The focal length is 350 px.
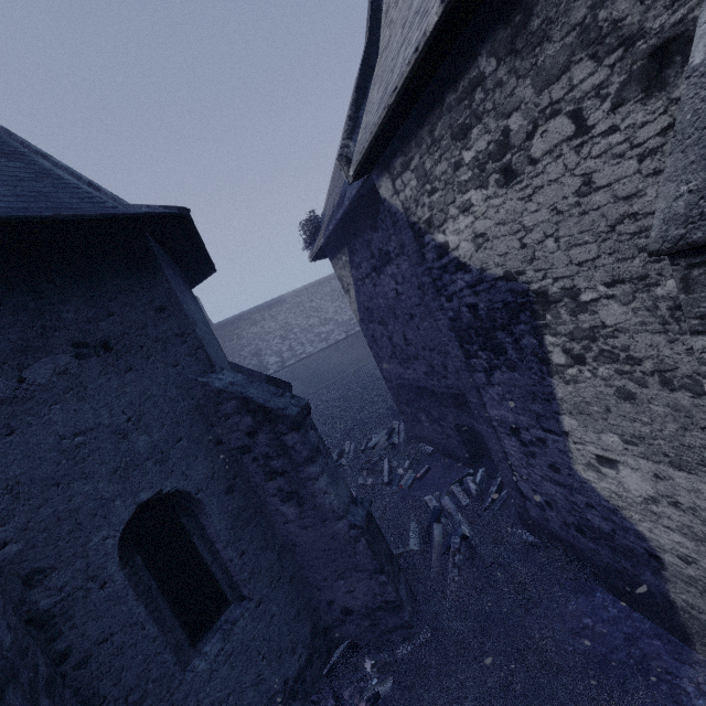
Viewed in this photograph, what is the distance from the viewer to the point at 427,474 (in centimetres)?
984

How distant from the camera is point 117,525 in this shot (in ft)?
12.7

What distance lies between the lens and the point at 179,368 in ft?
15.9

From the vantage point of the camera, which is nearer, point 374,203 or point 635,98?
point 635,98

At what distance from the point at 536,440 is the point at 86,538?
17.9 feet

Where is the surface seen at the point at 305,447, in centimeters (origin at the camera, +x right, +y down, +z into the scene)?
(-68, 133, 497)

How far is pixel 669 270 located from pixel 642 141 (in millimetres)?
905

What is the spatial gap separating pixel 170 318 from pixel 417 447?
868cm

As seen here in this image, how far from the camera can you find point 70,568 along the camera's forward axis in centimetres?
347

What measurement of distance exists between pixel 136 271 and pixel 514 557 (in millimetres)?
7203

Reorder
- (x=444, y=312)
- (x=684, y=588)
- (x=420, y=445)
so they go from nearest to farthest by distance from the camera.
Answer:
(x=684, y=588) < (x=444, y=312) < (x=420, y=445)

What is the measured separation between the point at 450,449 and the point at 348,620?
17.5 feet

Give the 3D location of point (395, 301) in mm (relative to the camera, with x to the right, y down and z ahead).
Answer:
(1017, -1228, 8453)

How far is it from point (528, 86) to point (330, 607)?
682 cm

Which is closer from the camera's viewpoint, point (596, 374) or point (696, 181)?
point (696, 181)

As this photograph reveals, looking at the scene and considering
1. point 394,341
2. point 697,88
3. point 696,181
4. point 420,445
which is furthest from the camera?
point 420,445

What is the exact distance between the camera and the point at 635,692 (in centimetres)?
388

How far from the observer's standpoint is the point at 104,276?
445 cm

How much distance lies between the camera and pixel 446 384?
816 centimetres

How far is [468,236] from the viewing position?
167 inches

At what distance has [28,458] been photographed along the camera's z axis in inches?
136

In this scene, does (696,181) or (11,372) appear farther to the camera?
(11,372)

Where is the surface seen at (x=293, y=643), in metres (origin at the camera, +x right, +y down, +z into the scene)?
(-0.84, 4.14, 5.03)
